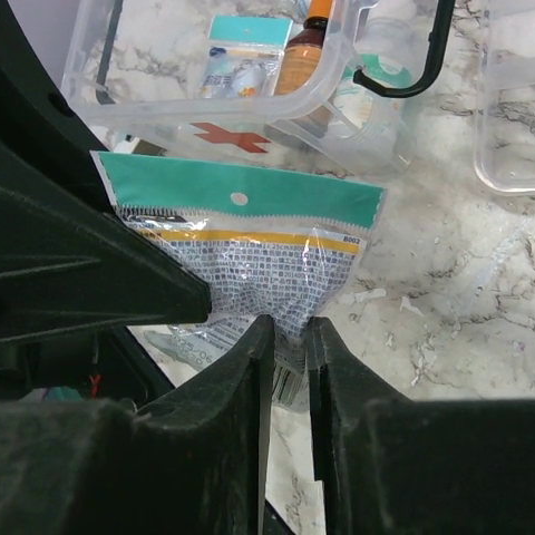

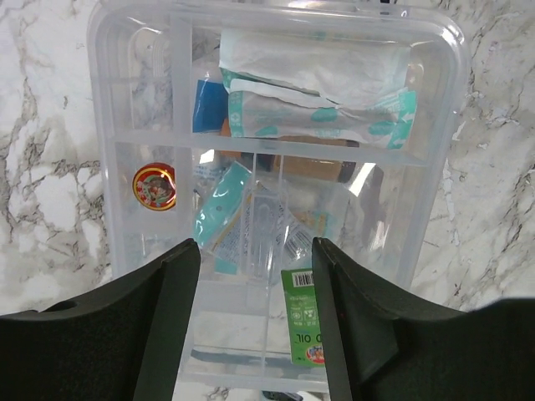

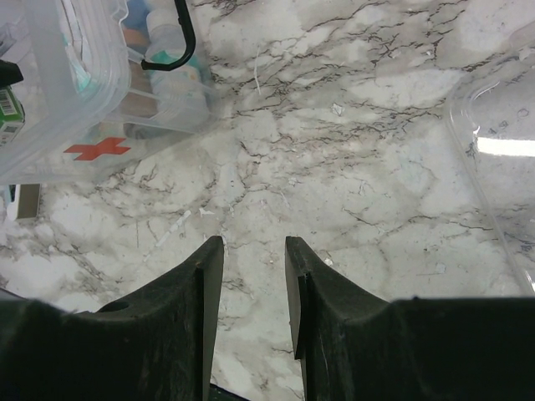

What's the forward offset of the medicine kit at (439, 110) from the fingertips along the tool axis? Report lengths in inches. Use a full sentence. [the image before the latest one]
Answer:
Only counting the approach direction, the medicine kit at (439, 110) is forward of the fingertip plane by 1.6 inches.
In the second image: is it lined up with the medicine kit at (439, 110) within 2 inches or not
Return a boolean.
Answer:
False
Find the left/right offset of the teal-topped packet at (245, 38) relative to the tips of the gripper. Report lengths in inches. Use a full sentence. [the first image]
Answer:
In the left-right direction, the teal-topped packet at (245, 38) is displaced from the claw by 1.6 inches left.
